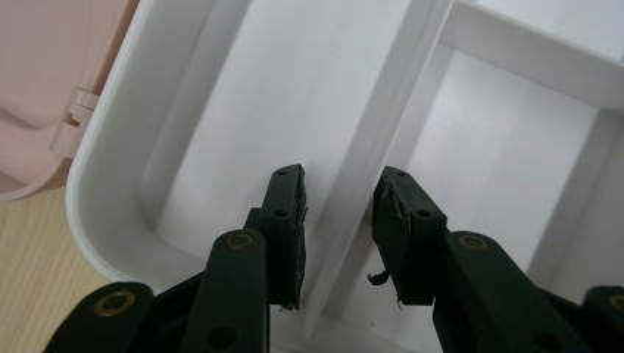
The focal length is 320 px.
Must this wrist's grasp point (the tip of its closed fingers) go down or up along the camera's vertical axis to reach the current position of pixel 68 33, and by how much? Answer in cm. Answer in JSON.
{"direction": "up", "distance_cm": 6.7}

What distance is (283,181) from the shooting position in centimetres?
9.2

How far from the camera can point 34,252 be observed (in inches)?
8.77

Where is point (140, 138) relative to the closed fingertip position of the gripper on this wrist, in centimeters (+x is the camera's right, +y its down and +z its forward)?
(-7.1, -2.1, 0.1)

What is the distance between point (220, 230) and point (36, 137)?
75mm

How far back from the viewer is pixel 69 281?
22.2cm

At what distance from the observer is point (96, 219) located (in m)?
0.100

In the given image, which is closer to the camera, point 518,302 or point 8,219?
point 518,302

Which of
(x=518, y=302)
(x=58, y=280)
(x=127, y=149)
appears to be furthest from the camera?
(x=58, y=280)

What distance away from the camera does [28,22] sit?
0.438 feet

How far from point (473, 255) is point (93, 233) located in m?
0.105

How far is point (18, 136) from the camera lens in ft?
0.387

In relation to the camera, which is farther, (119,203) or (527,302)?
(119,203)

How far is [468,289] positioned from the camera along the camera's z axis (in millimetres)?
58

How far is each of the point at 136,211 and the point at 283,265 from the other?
7.7 cm

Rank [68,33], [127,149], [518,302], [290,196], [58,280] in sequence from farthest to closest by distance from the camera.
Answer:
[58,280] → [68,33] → [127,149] → [290,196] → [518,302]

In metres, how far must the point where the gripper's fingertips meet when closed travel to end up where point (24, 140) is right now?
0.118

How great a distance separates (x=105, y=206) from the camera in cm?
10.5

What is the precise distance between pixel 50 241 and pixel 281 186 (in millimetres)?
224

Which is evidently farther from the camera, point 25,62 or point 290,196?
point 25,62

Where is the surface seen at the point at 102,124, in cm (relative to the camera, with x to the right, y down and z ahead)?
(-6.2, -1.6, 9.4)

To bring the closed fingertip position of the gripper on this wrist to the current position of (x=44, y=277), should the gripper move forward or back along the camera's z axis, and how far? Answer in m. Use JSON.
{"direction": "forward", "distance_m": 0.109}

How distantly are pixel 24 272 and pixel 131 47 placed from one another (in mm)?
223

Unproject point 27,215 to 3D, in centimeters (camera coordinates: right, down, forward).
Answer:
(-20.0, 2.7, 22.3)

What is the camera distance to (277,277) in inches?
2.98

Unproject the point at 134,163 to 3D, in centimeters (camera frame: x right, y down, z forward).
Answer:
(-6.5, -0.5, 11.6)

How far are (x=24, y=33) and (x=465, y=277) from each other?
18.5cm
